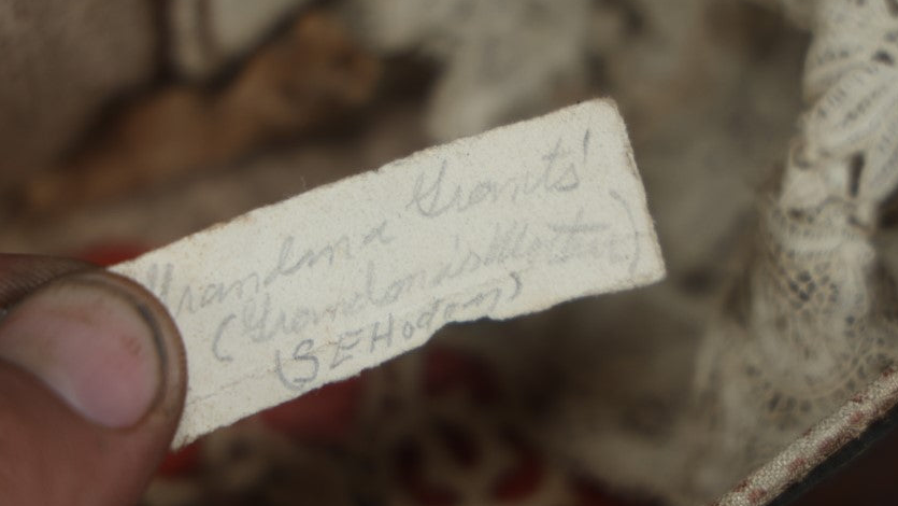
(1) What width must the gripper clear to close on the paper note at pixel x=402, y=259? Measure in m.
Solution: Probably around 0.015 metres.
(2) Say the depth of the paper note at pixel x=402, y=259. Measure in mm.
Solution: Close to 176 millimetres.
